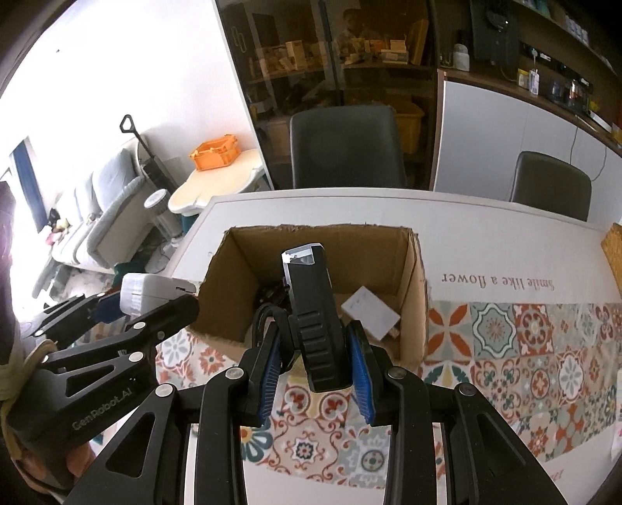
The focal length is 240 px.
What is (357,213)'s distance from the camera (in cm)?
50.3

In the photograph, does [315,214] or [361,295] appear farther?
[315,214]

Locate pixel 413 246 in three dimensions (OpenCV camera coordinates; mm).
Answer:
(106, -23, 244)

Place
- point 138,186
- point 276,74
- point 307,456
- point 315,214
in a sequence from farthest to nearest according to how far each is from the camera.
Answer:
point 138,186 → point 276,74 → point 315,214 → point 307,456

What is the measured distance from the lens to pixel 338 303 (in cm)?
37.1

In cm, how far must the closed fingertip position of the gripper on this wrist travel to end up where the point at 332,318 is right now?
2.7

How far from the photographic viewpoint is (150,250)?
174.0 cm

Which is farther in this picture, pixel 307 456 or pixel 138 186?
pixel 138 186

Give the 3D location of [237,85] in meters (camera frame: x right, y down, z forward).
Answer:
(-0.343, -0.813, 0.799)

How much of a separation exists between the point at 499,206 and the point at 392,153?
421 mm

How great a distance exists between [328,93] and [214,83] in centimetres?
78.6

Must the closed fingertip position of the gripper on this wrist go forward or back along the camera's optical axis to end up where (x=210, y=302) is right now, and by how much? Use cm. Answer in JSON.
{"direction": "forward", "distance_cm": 13.2}

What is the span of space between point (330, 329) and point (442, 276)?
0.34 m

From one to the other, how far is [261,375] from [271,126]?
1.23 metres

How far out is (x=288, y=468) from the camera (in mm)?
236

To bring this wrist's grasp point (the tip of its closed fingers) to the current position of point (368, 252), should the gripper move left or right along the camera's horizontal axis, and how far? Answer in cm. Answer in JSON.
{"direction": "right", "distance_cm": 6.5}

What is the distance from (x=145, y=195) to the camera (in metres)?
1.56

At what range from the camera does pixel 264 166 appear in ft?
3.82

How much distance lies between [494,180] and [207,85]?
1682mm

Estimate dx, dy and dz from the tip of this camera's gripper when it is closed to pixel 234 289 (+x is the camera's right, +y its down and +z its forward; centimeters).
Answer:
(-11.1, -0.7, 18.4)

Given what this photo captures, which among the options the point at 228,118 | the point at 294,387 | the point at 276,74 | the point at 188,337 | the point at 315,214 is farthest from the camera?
the point at 228,118

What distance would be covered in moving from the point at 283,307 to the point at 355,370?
0.882ft

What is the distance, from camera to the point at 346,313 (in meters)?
0.34

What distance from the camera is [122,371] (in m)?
0.06

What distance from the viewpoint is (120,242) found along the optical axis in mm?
1411

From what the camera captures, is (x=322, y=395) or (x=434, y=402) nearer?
(x=434, y=402)

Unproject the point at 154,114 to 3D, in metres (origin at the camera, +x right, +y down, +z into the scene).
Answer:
(-1.205, -1.156, 1.220)
